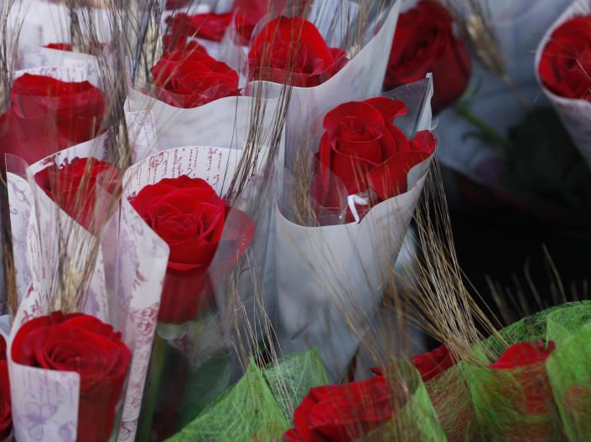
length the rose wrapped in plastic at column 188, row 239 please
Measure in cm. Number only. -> 6.8
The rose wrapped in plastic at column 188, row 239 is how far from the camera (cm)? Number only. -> 58.3
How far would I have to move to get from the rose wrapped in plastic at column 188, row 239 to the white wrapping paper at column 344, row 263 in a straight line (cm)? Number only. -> 8.6
